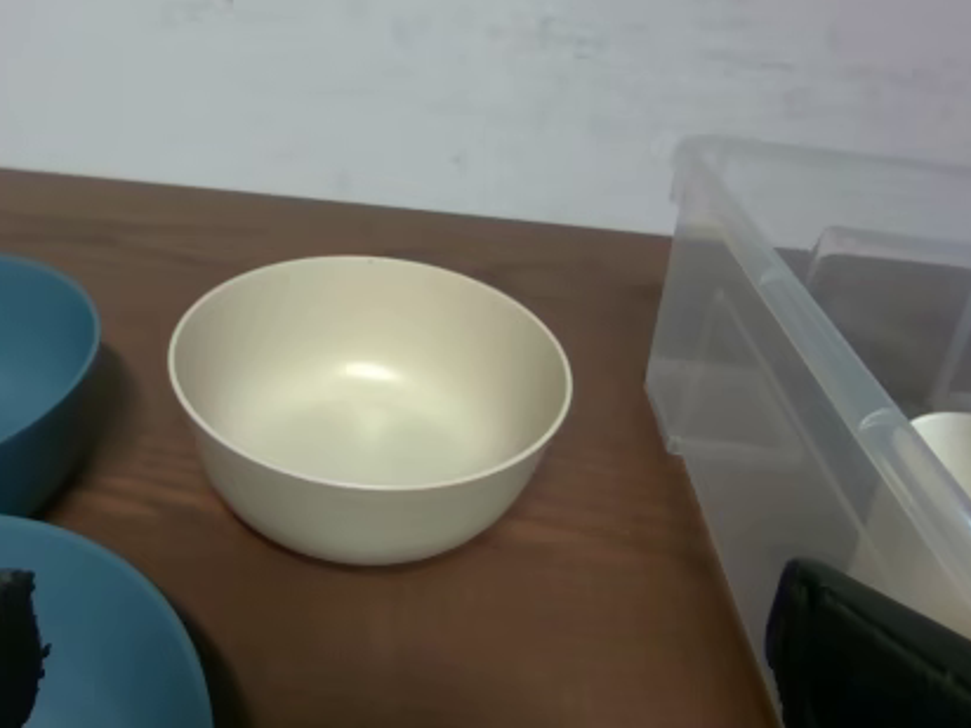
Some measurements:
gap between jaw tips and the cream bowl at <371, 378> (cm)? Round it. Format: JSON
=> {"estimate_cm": 29}
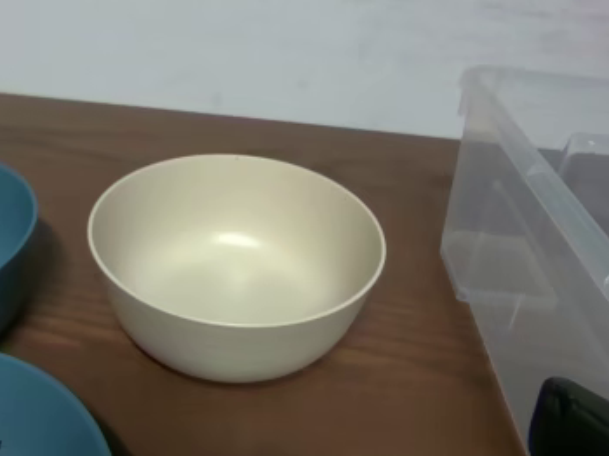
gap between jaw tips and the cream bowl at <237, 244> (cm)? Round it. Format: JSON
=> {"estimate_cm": 29}
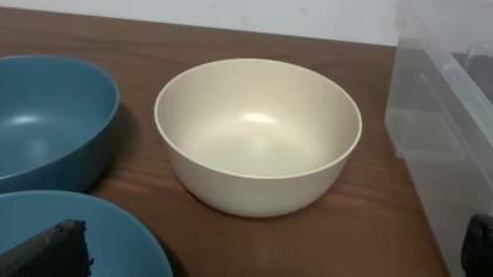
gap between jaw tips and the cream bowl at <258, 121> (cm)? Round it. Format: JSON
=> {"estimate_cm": 30}
